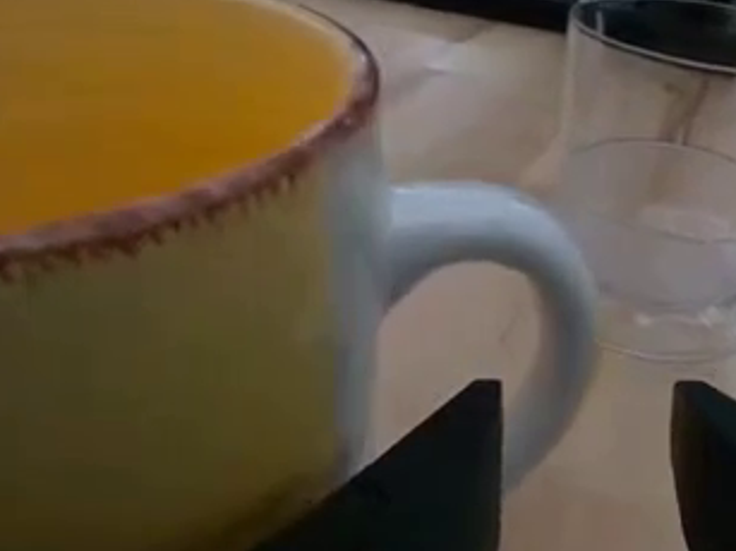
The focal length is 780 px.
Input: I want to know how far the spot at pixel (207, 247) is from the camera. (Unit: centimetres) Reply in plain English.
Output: The spot at pixel (207, 247) appears at a camera distance of 6.5 centimetres.
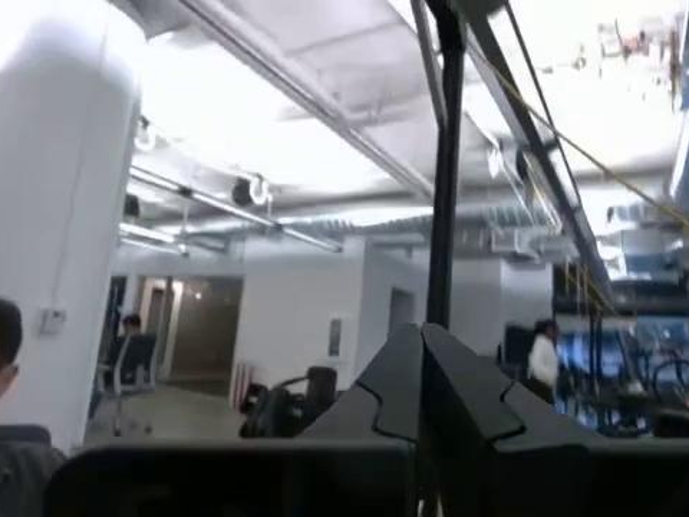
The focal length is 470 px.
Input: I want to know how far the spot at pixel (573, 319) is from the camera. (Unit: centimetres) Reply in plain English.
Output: The spot at pixel (573, 319) appears at a camera distance of 445.4 centimetres.
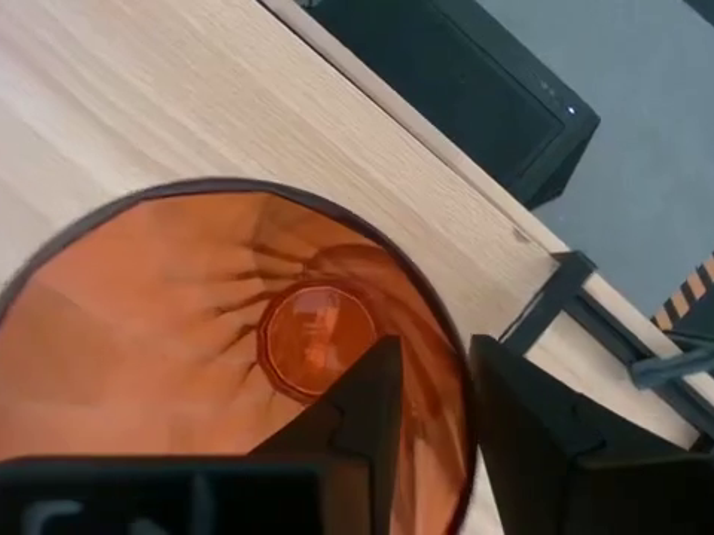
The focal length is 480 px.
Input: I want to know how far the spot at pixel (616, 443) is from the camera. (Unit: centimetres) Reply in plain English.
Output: The spot at pixel (616, 443) appears at a camera distance of 5.9 centimetres.
